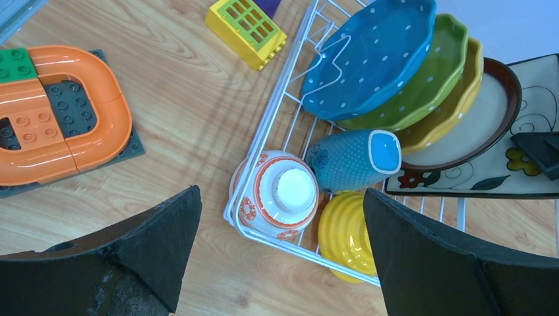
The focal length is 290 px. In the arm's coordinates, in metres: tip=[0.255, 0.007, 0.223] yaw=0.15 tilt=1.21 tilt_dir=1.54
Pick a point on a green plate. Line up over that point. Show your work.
Green plate: at (424, 93)
Going straight down, the gripper lands at: (201, 220)
Gap right in the image: about 0.208 m
Gap up in the image: about 0.141 m
Image right, in the arm's axes = (cos(yaw), sin(yaw)) = (cos(0.15), sin(0.15)) = (0.989, 0.149)
Image up, in the arm's axes = (-sin(yaw), cos(yaw)) = (-0.149, 0.989)
Move = gap right * image right + gap up * image up = 0.208 * (0.989, 0.149) + 0.141 * (-0.149, 0.989) = (0.185, 0.170) m
Target = tip + move = (0.255, 0.007) + (0.185, 0.170) = (0.440, 0.177) m
Distance to move = sqrt(0.185^2 + 0.170^2) = 0.251 m
Lined up to begin with (within 0.02 m)? 0.251 >= 0.02, so no
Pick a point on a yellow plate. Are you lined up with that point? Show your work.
Yellow plate: at (428, 131)
Going straight down, the gripper lands at: (201, 220)
Gap right in the image: about 0.227 m
Gap up in the image: about 0.104 m
Image right, in the arm's axes = (cos(yaw), sin(yaw)) = (cos(0.15), sin(0.15)) = (0.989, 0.149)
Image up, in the arm's axes = (-sin(yaw), cos(yaw)) = (-0.149, 0.989)
Move = gap right * image right + gap up * image up = 0.227 * (0.989, 0.149) + 0.104 * (-0.149, 0.989) = (0.209, 0.137) m
Target = tip + move = (0.255, 0.007) + (0.209, 0.137) = (0.464, 0.144) m
Distance to move = sqrt(0.209^2 + 0.137^2) = 0.250 m
Lined up (within 0.02 m)? 0.250 >= 0.02, so no
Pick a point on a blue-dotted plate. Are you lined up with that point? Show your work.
Blue-dotted plate: at (367, 62)
Going straight down, the gripper lands at: (201, 220)
Gap right in the image: about 0.164 m
Gap up in the image: about 0.194 m
Image right, in the arm's axes = (cos(yaw), sin(yaw)) = (cos(0.15), sin(0.15)) = (0.989, 0.149)
Image up, in the arm's axes = (-sin(yaw), cos(yaw)) = (-0.149, 0.989)
Move = gap right * image right + gap up * image up = 0.164 * (0.989, 0.149) + 0.194 * (-0.149, 0.989) = (0.133, 0.216) m
Target = tip + move = (0.255, 0.007) + (0.133, 0.216) = (0.388, 0.223) m
Distance to move = sqrt(0.133^2 + 0.216^2) = 0.254 m
Lined up (within 0.02 m)? 0.254 >= 0.02, so no
